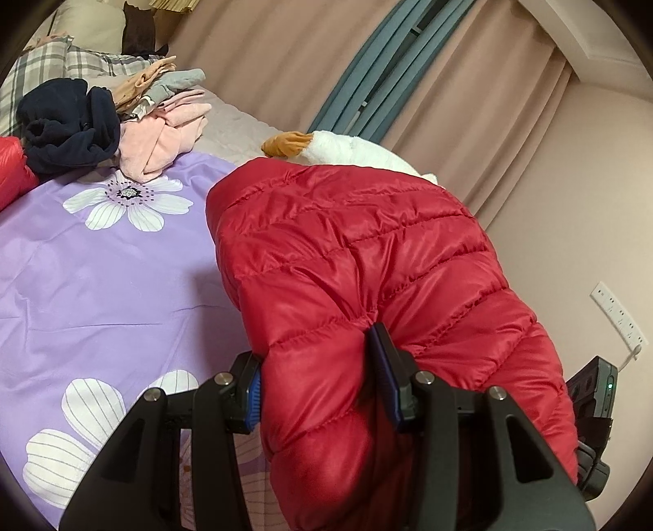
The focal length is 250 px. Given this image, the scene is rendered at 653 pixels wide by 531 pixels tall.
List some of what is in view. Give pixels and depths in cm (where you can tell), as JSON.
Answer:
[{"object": "red quilted puffer jacket", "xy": [347, 253], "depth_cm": 11.3}, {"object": "purple flowered bedcover", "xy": [102, 262]}, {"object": "wall power strip", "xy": [620, 315]}]

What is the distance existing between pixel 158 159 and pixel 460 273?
544mm

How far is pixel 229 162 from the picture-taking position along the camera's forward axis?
1.652 ft

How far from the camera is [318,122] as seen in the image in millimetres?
1144

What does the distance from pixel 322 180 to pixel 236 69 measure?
1.351 meters

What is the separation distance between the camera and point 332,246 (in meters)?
0.114

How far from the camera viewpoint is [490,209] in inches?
54.57

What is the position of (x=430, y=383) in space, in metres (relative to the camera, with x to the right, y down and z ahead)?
(0.032, 0.036, 0.068)

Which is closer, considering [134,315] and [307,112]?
[134,315]

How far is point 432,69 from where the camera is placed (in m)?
0.927

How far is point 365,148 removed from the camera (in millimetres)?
609

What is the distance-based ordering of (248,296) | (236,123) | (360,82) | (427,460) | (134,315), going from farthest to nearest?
(360,82) > (236,123) > (134,315) > (248,296) > (427,460)

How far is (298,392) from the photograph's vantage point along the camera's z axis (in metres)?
0.081

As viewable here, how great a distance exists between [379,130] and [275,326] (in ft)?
4.381

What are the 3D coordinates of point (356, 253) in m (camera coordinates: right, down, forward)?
(0.013, -0.007, 0.113)

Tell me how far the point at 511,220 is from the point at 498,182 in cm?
25.9

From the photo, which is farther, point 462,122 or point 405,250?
point 462,122

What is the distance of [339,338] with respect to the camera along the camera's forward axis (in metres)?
0.097
